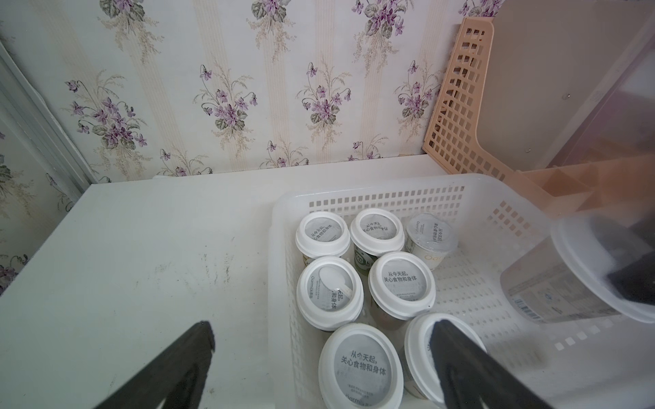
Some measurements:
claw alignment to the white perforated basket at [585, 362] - 28.4 cm right / 17.0 cm down
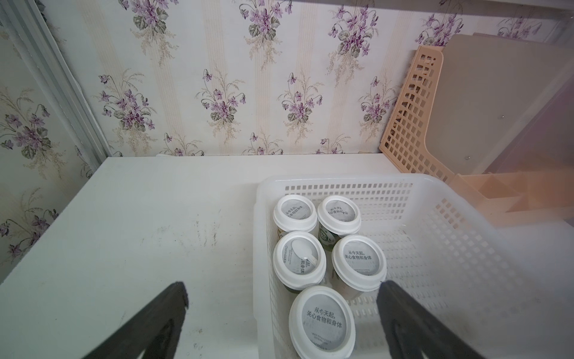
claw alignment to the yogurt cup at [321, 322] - 4.2 cm right / 14.2 cm down
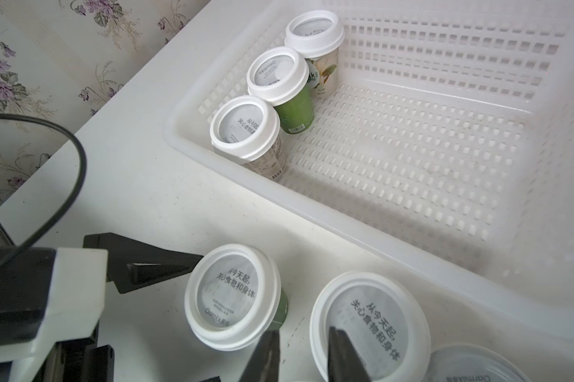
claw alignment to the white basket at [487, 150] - 19.5 cm right / 0.1 cm up
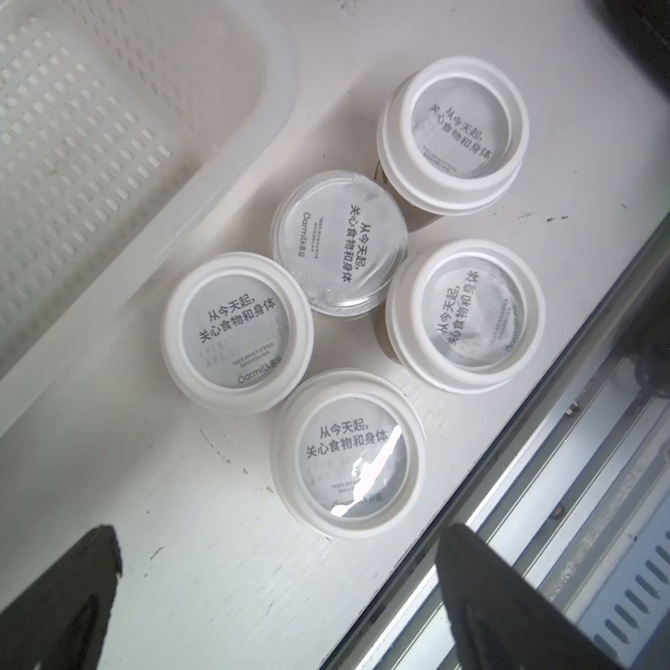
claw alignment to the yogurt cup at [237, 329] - 2.0 cm left / 0.9 cm up
